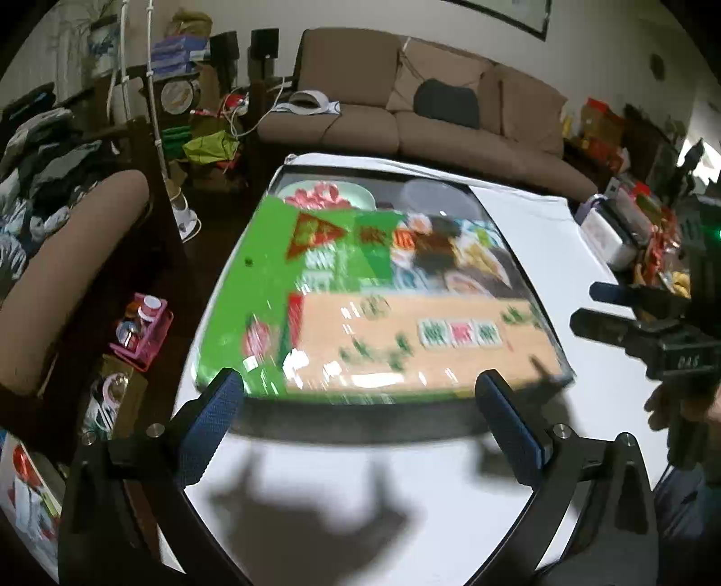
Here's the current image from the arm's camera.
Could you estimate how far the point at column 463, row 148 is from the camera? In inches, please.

41.3

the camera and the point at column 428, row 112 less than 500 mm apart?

no

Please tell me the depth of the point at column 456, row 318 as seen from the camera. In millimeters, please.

198

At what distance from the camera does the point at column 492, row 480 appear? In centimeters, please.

21.2

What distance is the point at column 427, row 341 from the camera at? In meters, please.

0.183

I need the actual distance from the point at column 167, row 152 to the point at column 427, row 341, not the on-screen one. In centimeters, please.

166.3

